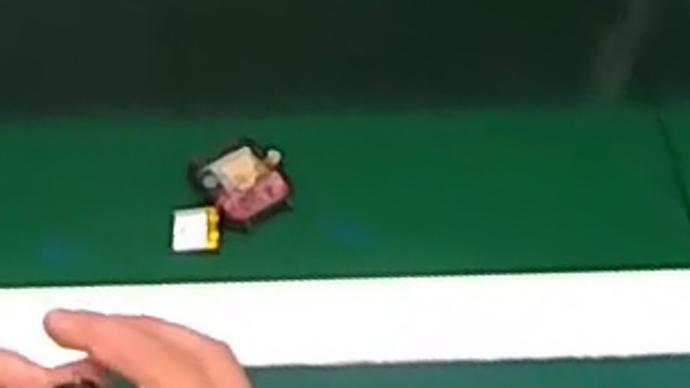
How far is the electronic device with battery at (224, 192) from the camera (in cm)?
60.2
